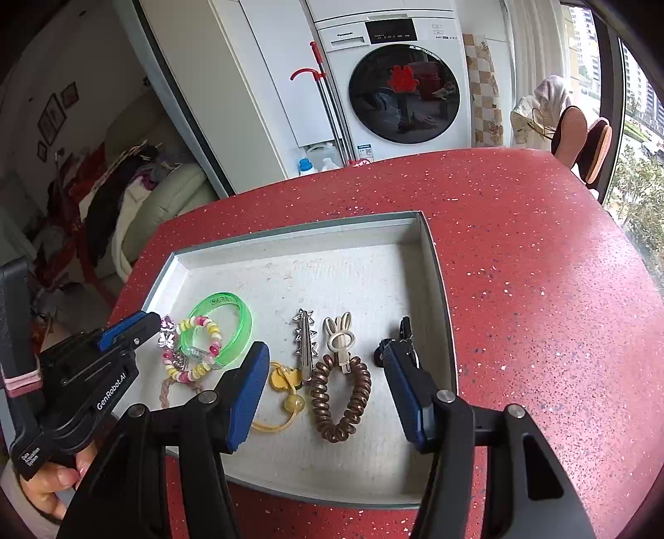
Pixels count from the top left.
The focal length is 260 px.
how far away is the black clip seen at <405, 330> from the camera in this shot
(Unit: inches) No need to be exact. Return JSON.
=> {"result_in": 6}
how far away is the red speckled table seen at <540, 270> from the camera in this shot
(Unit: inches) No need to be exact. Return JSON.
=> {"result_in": 7}
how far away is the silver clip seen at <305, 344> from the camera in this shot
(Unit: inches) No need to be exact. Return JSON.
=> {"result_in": 7}
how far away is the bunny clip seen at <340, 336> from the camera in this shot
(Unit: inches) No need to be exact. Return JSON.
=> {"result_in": 7}
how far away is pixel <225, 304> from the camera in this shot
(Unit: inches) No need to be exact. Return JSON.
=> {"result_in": 9}
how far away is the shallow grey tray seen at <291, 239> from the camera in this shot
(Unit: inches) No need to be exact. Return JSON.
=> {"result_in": 10}
